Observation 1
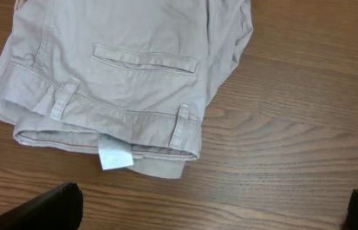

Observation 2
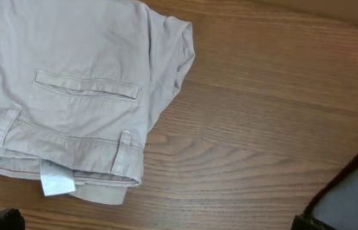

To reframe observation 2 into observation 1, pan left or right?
left
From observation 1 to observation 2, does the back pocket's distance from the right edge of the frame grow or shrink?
grow
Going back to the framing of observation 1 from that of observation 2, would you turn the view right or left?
left
